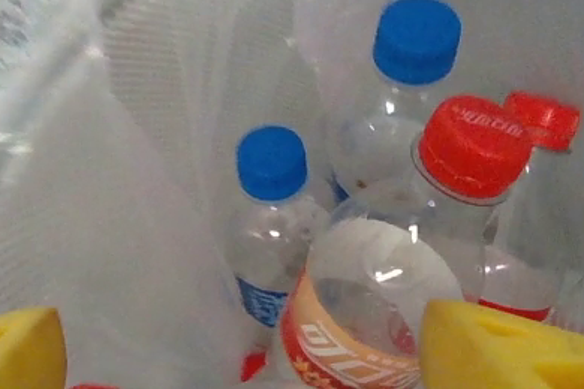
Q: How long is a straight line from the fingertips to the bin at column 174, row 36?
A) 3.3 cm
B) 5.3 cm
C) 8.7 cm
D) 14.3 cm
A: D)
